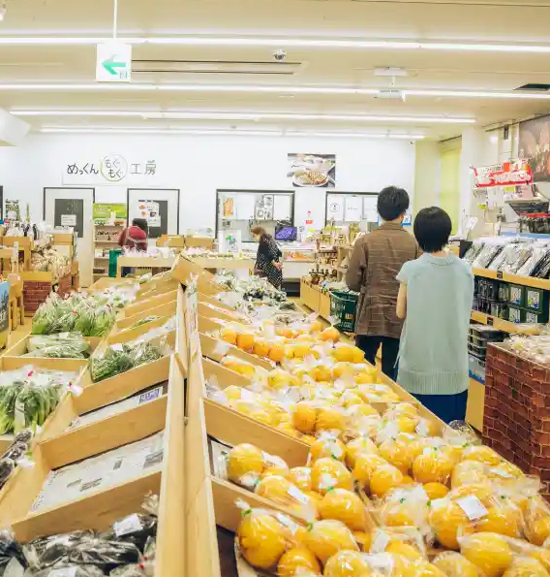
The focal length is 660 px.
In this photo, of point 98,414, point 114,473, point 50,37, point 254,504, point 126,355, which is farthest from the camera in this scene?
point 50,37

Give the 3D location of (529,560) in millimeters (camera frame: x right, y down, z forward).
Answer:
(572, 610, 1478)

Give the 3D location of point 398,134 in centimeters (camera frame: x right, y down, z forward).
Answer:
(278, -347, 1475)

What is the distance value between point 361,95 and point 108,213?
7.93 metres

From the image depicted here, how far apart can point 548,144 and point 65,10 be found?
7.58 m

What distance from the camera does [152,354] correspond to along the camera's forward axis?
3.22 m

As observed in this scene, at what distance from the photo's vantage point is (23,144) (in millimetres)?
16306

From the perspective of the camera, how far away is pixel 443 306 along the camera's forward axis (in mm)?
3316

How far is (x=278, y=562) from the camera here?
4.68 feet

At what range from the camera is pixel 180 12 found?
268 inches

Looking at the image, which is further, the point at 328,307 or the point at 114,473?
the point at 328,307

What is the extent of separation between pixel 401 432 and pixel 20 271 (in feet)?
31.9

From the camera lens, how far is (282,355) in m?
3.52

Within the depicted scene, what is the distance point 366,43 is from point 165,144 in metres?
10.1

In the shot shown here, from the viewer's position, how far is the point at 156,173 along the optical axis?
16315 millimetres

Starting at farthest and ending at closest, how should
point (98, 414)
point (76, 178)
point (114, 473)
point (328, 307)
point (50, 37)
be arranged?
point (76, 178)
point (328, 307)
point (50, 37)
point (98, 414)
point (114, 473)

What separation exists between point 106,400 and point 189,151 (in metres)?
14.1

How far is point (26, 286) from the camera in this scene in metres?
10.8

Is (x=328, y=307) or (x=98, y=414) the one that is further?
(x=328, y=307)

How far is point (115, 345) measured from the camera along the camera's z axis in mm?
3608

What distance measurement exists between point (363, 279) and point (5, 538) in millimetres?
3276

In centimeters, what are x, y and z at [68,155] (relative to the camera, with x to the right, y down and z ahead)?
(-512, -329, 1636)

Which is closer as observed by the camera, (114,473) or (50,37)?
(114,473)
